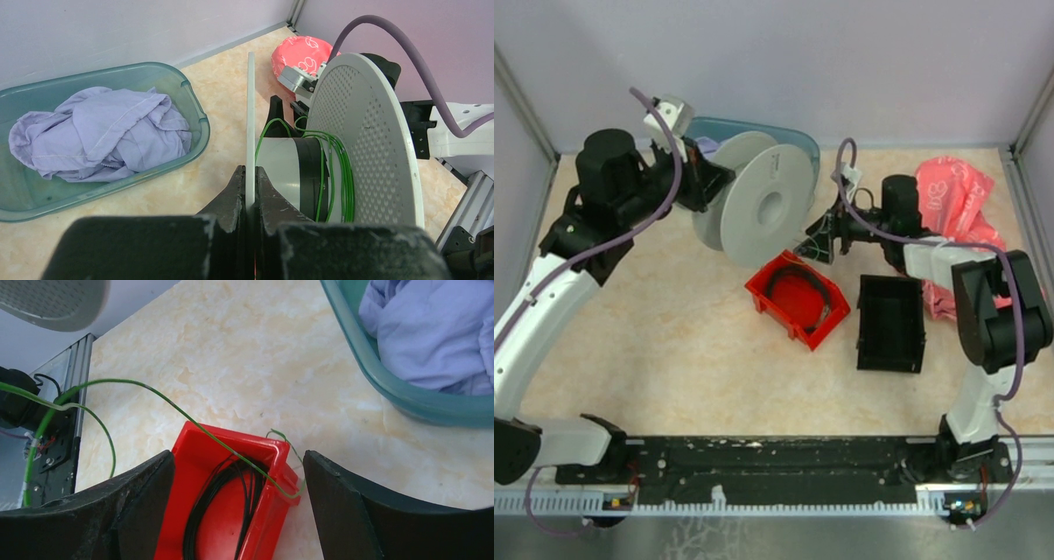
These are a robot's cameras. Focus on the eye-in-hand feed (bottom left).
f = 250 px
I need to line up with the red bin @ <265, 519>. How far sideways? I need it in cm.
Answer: right 1.8 cm
